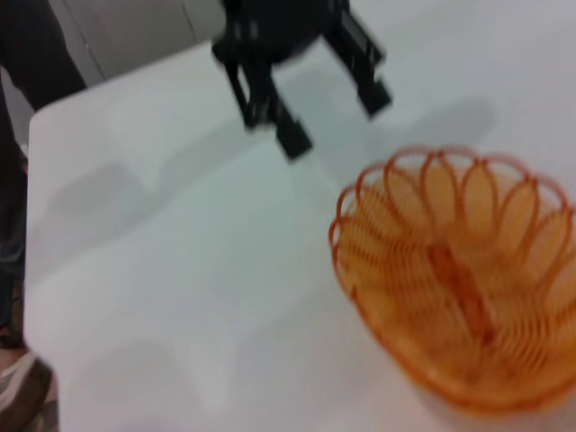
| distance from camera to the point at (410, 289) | 34 cm |
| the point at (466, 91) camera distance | 53 cm |
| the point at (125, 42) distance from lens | 198 cm |
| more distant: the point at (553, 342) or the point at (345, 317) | The point at (345, 317) |
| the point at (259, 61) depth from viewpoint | 32 cm |
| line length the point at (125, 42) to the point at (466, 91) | 173 cm |
